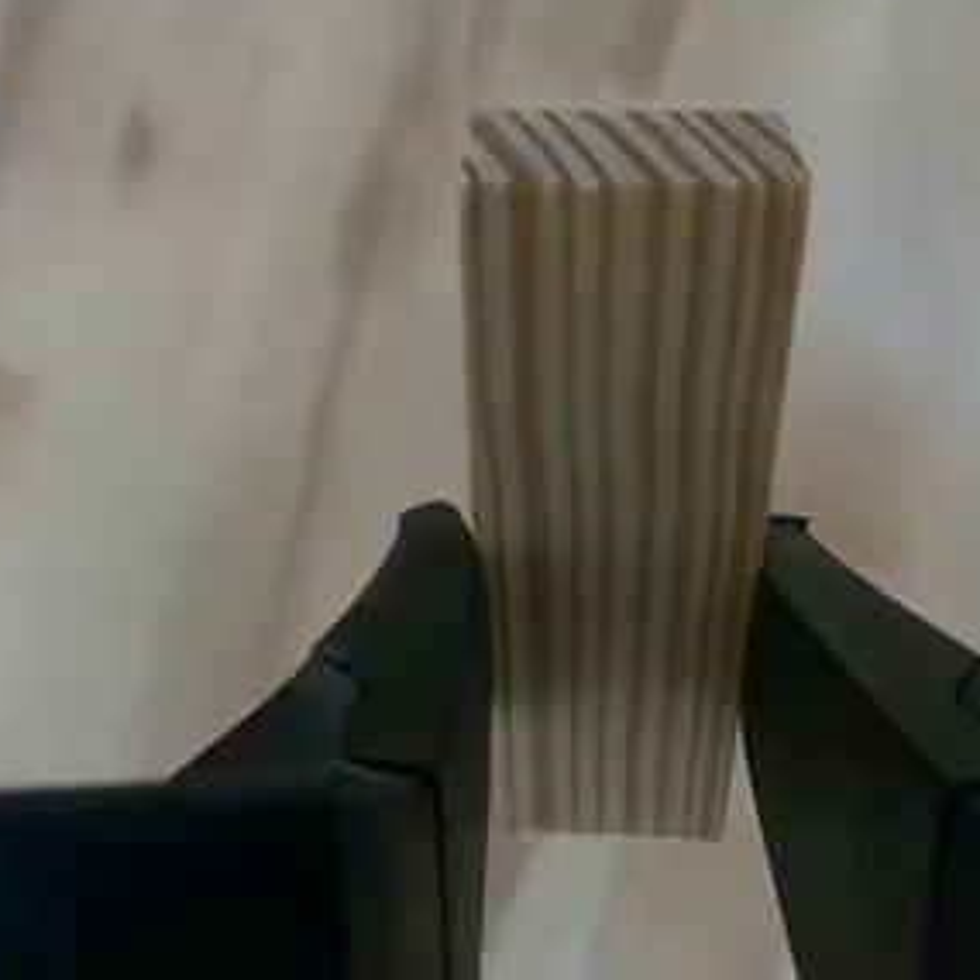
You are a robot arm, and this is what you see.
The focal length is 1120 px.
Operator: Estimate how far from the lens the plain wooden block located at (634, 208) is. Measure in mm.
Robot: 77 mm
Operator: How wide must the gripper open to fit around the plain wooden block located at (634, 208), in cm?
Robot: 2 cm
